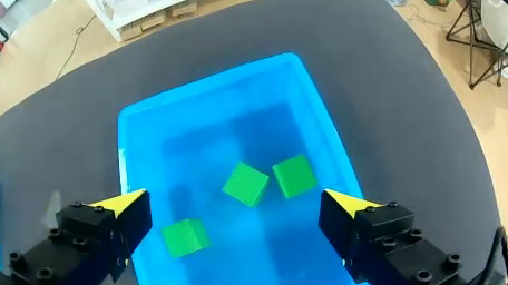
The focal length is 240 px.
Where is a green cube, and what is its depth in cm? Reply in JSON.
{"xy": [247, 183], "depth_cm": 19.0}
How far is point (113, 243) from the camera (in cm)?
6.6
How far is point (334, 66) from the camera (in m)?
0.266
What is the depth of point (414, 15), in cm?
115.2
